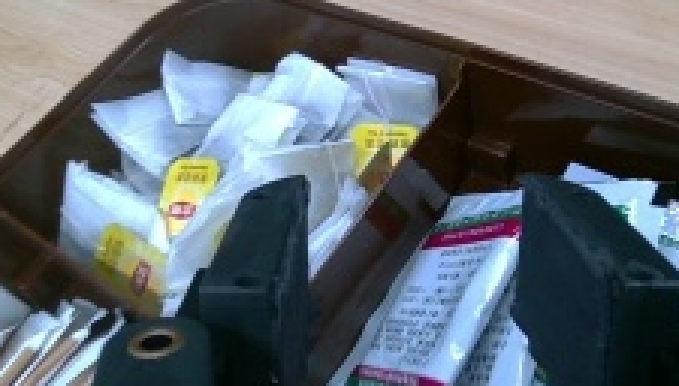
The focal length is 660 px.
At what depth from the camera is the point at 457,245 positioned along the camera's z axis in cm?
21.6

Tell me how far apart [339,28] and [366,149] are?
0.159ft

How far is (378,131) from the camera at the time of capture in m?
0.24

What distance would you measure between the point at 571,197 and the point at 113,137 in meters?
0.20

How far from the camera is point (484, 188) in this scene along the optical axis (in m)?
0.25

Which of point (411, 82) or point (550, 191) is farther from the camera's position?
point (411, 82)

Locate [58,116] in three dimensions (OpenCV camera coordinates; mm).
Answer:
(-107, -29, 252)

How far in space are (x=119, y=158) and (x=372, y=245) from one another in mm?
112

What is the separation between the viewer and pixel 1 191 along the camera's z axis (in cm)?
24.1

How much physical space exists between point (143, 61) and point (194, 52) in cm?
2.2

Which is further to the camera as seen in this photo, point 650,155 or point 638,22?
point 638,22

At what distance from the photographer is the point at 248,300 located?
0.07 m

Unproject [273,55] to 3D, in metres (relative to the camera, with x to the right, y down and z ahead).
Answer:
(-0.028, -0.059, 0.282)

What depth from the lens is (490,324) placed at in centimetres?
18.5

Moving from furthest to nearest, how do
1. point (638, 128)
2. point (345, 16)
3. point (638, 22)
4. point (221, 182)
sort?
point (638, 22)
point (345, 16)
point (221, 182)
point (638, 128)

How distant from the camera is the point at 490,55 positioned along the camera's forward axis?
0.22 metres

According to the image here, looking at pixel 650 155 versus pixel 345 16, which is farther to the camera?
pixel 345 16

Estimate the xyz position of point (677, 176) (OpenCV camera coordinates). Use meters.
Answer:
(0.109, -0.005, 0.206)

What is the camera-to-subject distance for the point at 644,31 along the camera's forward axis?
294 millimetres

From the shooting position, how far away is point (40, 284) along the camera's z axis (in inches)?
9.41

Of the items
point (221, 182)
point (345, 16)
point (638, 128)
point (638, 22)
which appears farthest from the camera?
point (638, 22)

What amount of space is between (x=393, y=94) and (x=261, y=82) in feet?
0.20

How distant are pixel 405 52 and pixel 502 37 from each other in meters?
0.10
